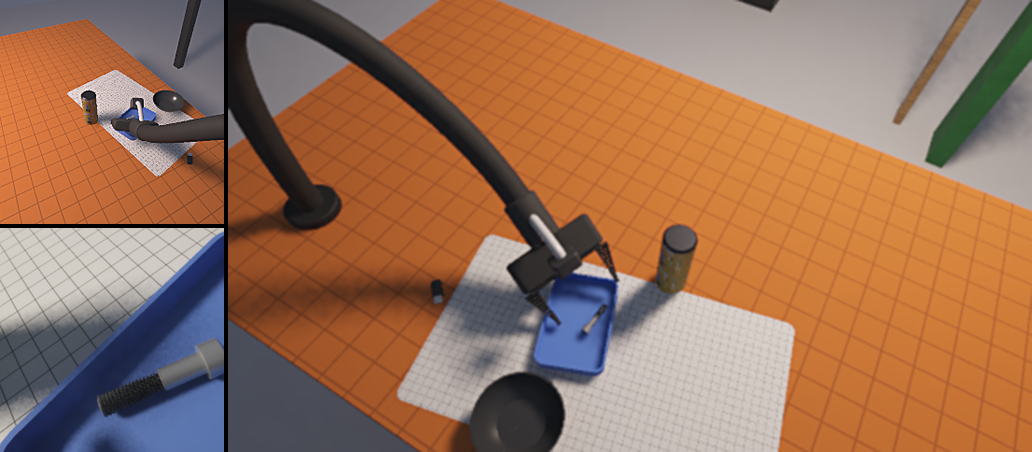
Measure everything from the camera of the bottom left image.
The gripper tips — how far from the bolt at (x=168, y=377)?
1.0 in
